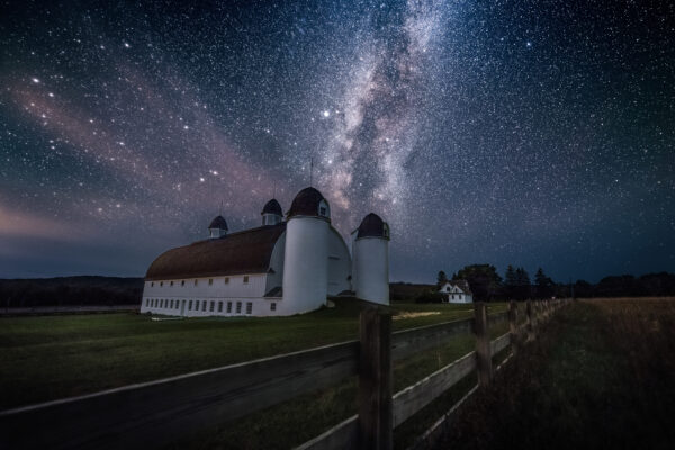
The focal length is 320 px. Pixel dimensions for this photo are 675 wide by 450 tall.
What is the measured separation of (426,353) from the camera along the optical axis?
28.9 ft

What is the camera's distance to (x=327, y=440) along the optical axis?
210 cm

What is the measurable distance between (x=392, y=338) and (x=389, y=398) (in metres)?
0.49

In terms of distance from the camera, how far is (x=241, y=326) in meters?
18.6

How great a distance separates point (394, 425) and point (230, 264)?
112ft

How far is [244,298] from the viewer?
3148 centimetres

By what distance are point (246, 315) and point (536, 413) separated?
29811 millimetres

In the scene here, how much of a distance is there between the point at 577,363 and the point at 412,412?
5089 millimetres

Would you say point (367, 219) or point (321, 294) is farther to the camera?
point (367, 219)

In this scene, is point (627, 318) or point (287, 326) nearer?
point (627, 318)

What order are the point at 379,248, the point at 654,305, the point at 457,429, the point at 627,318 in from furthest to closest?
the point at 379,248
the point at 654,305
the point at 627,318
the point at 457,429

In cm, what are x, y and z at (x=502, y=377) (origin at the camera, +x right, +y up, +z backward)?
(276, -255, -535)

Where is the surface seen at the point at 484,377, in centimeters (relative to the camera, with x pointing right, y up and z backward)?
(231, -240, -502)

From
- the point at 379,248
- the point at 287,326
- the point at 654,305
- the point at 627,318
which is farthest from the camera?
the point at 379,248

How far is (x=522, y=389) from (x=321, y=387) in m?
4.08

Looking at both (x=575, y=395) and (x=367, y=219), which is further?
(x=367, y=219)

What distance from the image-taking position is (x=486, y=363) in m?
5.09

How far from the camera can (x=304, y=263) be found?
28516mm

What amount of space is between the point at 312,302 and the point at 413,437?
2472 centimetres

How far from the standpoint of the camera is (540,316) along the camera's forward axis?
1237 centimetres

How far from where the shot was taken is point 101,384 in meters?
6.24

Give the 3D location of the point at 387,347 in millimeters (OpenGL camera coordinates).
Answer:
(417, -1018, -2662)

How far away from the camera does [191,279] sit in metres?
39.9
